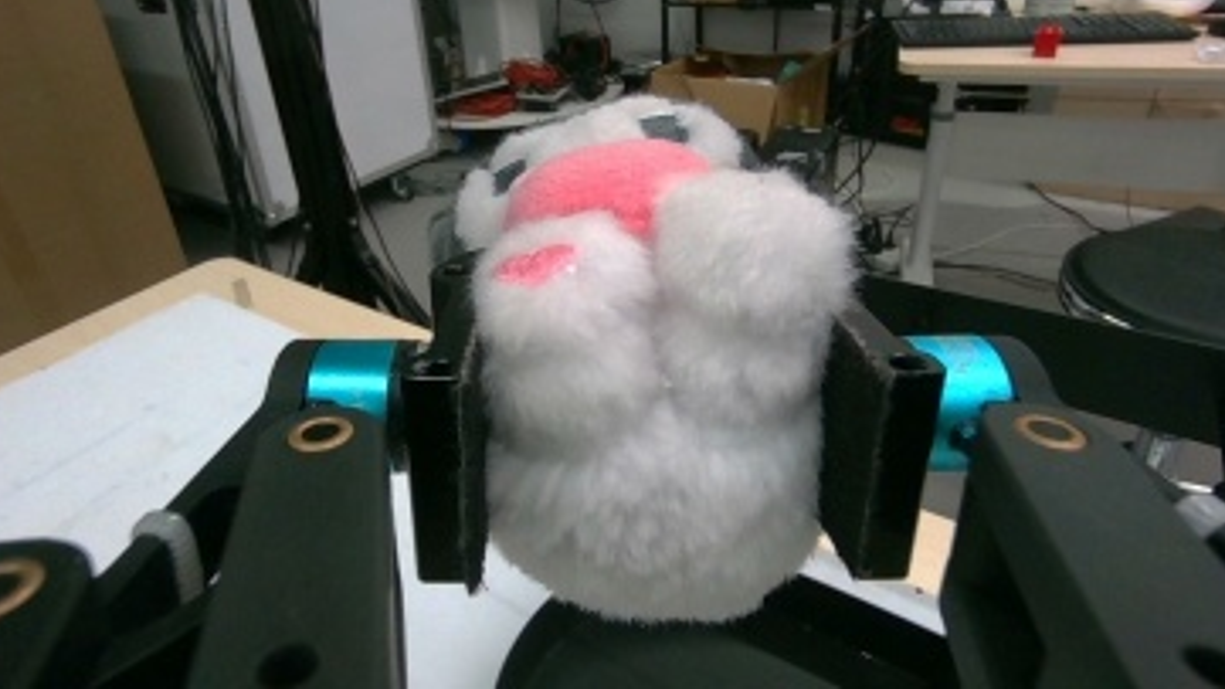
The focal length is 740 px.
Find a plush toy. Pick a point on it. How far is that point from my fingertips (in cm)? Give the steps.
Where the fingertips would meet: at (618, 323), depth ~ 11.2 cm
Plush toy: at (666, 273), depth ~ 8.2 cm
Ahead = object depth - fingertip depth = 8.2 - 11.2 = -3.0 cm
Right of the fingertips ~ 0.3 cm
Down from the fingertips ~ -0.7 cm
Distance = sqrt(ahead**2 + right**2 + down**2) = sqrt((-3.0)**2 + 0.3**2 + (-0.7)**2) = 3.1 cm
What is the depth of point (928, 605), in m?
0.327
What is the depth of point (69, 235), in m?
1.747
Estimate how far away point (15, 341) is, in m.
1.707
